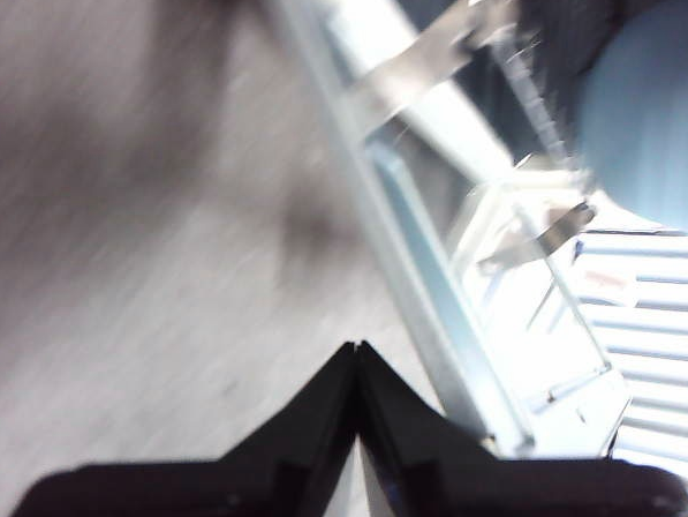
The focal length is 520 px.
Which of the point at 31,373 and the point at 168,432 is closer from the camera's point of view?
the point at 31,373

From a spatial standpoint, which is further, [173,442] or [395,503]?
[173,442]

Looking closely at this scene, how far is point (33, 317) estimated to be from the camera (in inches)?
5.78

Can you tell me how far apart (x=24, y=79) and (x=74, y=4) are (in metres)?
0.028

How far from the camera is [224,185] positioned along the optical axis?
0.670ft

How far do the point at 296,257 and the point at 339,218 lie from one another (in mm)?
41

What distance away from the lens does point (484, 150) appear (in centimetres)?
30.7

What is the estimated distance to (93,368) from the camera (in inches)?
6.40

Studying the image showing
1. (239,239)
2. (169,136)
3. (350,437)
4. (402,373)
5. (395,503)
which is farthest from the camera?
(402,373)

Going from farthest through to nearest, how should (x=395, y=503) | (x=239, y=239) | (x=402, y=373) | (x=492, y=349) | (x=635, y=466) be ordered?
(x=402, y=373), (x=239, y=239), (x=492, y=349), (x=395, y=503), (x=635, y=466)

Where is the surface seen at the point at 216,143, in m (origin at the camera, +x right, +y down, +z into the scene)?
(-0.048, -0.044, 0.199)

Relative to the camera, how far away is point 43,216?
0.147 m

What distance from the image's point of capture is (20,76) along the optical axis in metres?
0.139

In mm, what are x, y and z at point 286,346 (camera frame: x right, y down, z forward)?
(-27, 41, 243)

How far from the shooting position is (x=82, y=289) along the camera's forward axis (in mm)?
158

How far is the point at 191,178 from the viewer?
190 mm

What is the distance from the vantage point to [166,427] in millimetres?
188

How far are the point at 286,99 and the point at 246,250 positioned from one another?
0.232 ft

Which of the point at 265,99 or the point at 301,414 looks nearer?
the point at 301,414

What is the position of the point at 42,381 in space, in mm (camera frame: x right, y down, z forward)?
(-85, 34, 150)

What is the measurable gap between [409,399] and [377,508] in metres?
0.021

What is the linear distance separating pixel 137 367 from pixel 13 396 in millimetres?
39

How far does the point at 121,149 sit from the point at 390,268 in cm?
9.6
